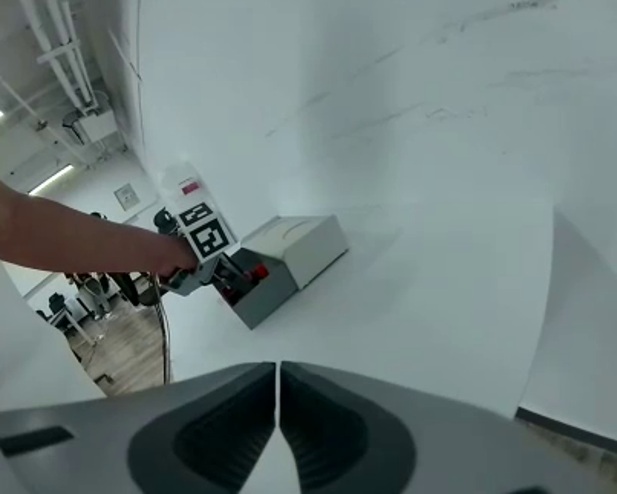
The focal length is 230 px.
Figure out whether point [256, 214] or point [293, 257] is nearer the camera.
That's point [293, 257].

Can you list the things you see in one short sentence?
I see a person's arm, a hand-held device with black-and-white markers, an open grey and white box with something red inside, a white table and wall, and a room with pipes and a ceiling light behind.

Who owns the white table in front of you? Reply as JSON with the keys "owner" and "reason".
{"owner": null, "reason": "I can't tell who owns the table from a photo."}

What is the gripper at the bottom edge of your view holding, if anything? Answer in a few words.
Nothing; it's empty.

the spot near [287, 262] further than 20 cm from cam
Yes.

